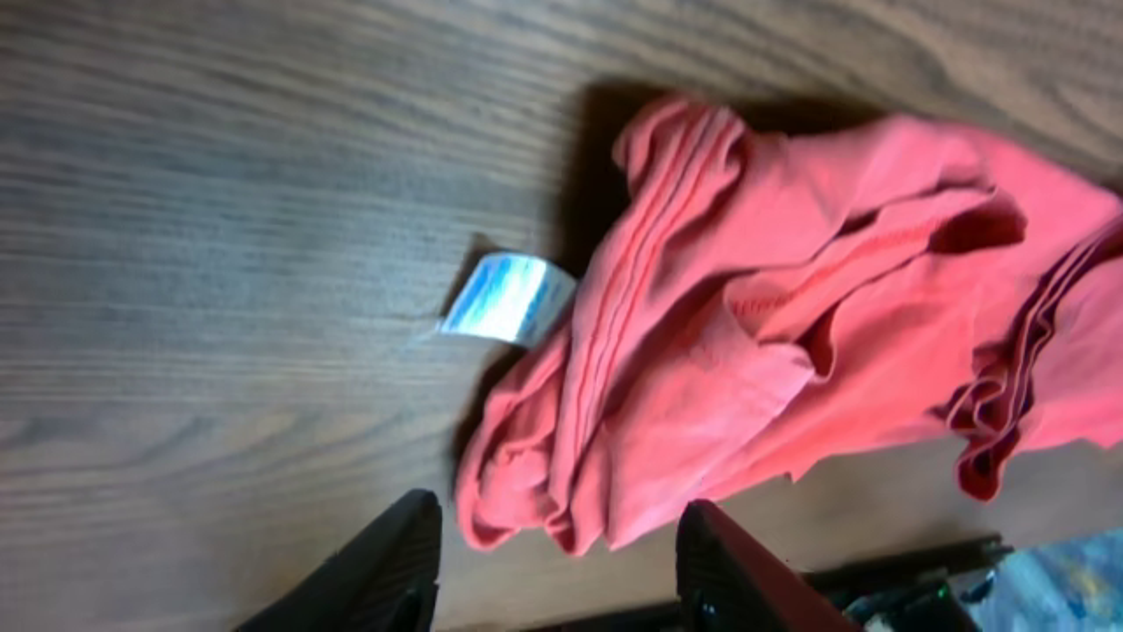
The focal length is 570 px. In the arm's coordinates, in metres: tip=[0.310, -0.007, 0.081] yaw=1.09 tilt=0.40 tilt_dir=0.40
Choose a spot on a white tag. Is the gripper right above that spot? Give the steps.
White tag: pixel (516, 292)
Where the gripper would land: (461, 234)
Offset right in the picture: about 0.014 m
Offset up in the picture: about -0.023 m
Picture right, in the arm's axes = (cos(yaw), sin(yaw)) = (cos(1.09), sin(1.09)) = (0.462, 0.887)
Picture up, in the arm's axes = (-sin(yaw), cos(yaw)) = (-0.887, 0.462)
Move = offset right * picture right + offset up * picture up = 0.014 * (0.462, 0.887) + (-0.023) * (-0.887, 0.462) = (0.027, 0.002) m
New position = tip + move = (0.310, -0.007) + (0.027, 0.002) = (0.337, -0.005) m
Distance to move = sqrt(0.027^2 + 0.002^2) = 0.027 m
Lined up (within 0.02 m)? 0.027 >= 0.02, so no
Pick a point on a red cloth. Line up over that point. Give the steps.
Red cloth: pixel (816, 262)
Where the gripper would land: (461, 234)
Offset right in the picture: about 0.086 m
Offset up in the picture: about 0.002 m
Picture right, in the arm's axes = (cos(yaw), sin(yaw)) = (cos(1.09), sin(1.09)) = (0.462, 0.887)
Picture up, in the arm's axes = (-sin(yaw), cos(yaw)) = (-0.887, 0.462)
Move = offset right * picture right + offset up * picture up = 0.086 * (0.462, 0.887) + 0.002 * (-0.887, 0.462) = (0.038, 0.077) m
New position = tip + move = (0.310, -0.007) + (0.038, 0.077) = (0.348, 0.070) m
Distance to move = sqrt(0.038^2 + 0.077^2) = 0.086 m
Lined up already (within 0.02 m)? 0.086 >= 0.02, so no
